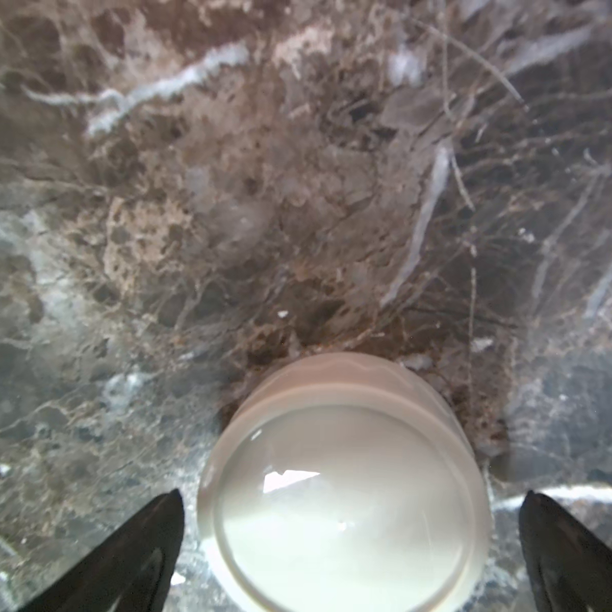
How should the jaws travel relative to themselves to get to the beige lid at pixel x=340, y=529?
0.3 cm left; 0.0 cm down; 0.5 cm back

